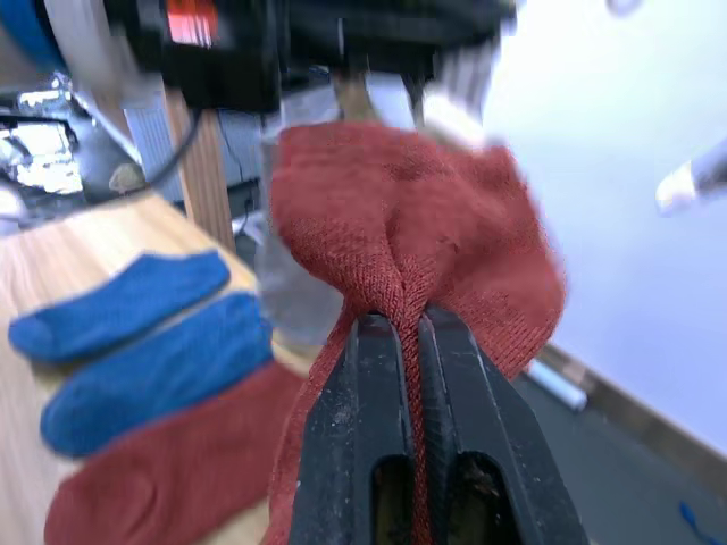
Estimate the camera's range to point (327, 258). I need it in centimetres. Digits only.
10.1

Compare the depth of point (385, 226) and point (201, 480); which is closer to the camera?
point (385, 226)

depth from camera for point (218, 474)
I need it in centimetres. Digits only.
28.5

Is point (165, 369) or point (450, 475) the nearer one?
point (450, 475)

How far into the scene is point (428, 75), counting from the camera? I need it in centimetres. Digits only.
14.6

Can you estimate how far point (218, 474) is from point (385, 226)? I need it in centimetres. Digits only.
24.9

